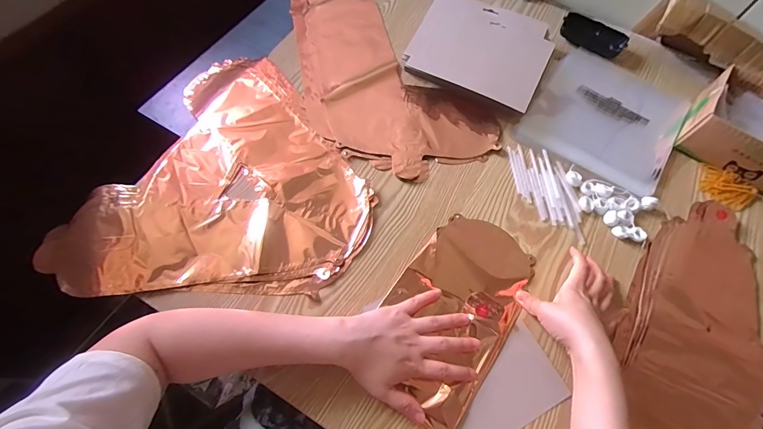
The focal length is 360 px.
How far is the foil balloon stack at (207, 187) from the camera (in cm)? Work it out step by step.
Edge pixels: (46, 234), (370, 232)
True span ≈ 44.6 cm
Apparent span = √((370 − 46)² + (234 − 232)²) = 324 px
Depth = focal length × true span ÷ apparent span = 360 × 44.6 ÷ 324 = 49.6 cm
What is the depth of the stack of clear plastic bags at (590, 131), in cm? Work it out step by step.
Edge pixels: (539, 91), (670, 152)
True span ≈ 22.5 cm
Apparent span = √((670 − 539)² + (152 − 91)²) = 145 px
Depth = focal length × true span ÷ apparent span = 360 × 22.5 ÷ 145 = 55.9 cm
